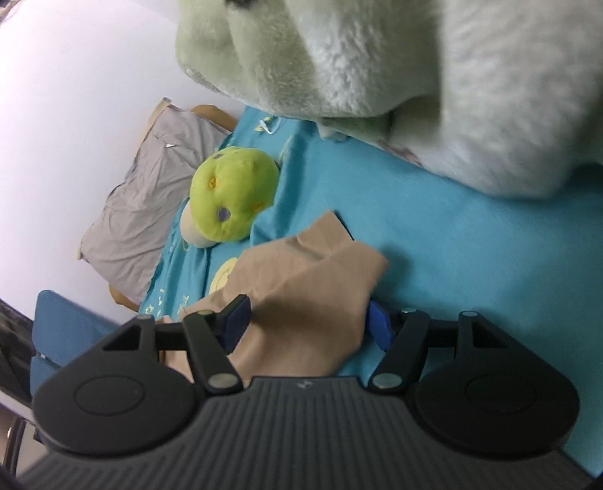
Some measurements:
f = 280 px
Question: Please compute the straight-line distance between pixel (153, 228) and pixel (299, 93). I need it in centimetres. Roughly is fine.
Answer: 88 centimetres

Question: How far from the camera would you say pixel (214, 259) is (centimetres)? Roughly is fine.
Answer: 39 centimetres

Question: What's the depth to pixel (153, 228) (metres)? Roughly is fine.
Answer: 0.83 metres

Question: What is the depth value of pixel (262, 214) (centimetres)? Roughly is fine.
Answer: 29 centimetres

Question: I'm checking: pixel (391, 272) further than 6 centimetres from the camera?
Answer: yes

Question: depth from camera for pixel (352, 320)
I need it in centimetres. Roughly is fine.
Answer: 12 centimetres

